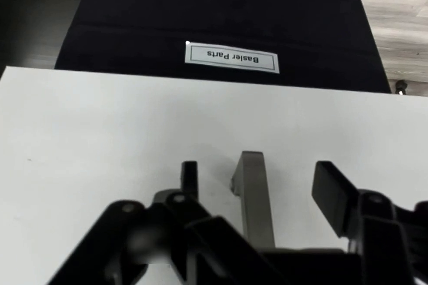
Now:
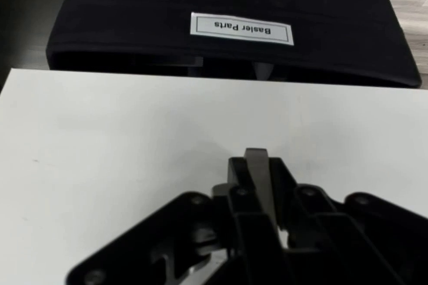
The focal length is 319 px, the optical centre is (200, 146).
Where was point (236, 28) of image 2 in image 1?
[227, 56]
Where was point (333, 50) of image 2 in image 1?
[316, 78]
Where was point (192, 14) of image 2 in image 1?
[187, 43]
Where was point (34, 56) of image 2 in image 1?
[35, 64]
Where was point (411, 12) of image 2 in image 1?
[405, 22]
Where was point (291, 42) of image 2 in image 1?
[277, 71]
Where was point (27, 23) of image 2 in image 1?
[29, 34]
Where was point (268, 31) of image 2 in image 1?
[256, 60]
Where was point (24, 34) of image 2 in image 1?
[26, 44]
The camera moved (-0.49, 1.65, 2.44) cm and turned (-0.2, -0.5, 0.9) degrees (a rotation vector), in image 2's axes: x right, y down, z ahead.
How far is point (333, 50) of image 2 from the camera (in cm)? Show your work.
Same point in image 1: (316, 78)
Lens distortion: small
Corrected for the turn = (316, 78) rotated by (0.2, 0.5, -0.9) degrees = (318, 75)
Shift in y = 75 - 50 = 25 px
Pixels from centre = 75 - 146 = -71 px
Depth = (focal length × move down - pixels from centre × move ahead) / shift = (319 × 1.65 - (-71) × 2.44) / 25 = (526.35 - (-173.24)) / 25 = 699.59 / 25 = 28.0 cm
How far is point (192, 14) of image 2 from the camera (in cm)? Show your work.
Same point in image 1: (187, 43)
Lens distortion: small
Corrected for the turn = (187, 43) rotated by (0.2, 0.5, -0.9) degrees = (188, 42)
Shift in y = 42 - 14 = 28 px
Pixels from centre = 42 - 146 = -104 px
Depth = (focal length × move down - pixels from centre × move ahead) / shift = (319 × 1.65 - (-104) × 2.44) / 28 = (526.35 - (-253.76)) / 28 = 780.11 / 28 = 27.9 cm
